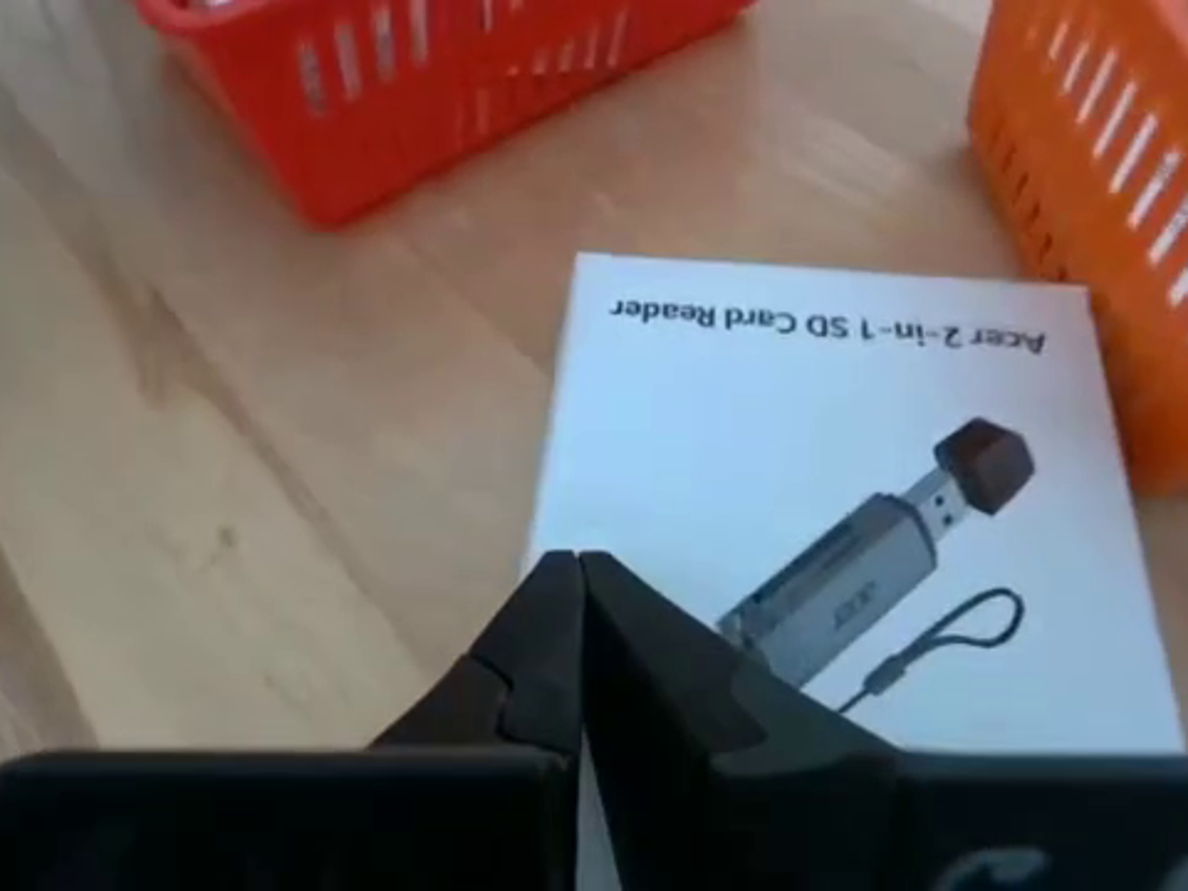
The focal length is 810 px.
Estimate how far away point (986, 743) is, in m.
0.101
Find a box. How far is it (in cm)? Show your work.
Position in the image: (770, 384)
Edge pixels: (541, 486), (1134, 526)
Apparent size = sqrt((1134 - 541)^2 + (526 - 486)^2) = 594 px
Physical size: about 8.3 cm
Distance = focal length * physical size / apparent size = 810 * 8.3 / 594 = 11.3 cm
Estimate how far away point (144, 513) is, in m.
0.132
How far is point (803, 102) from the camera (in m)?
0.167
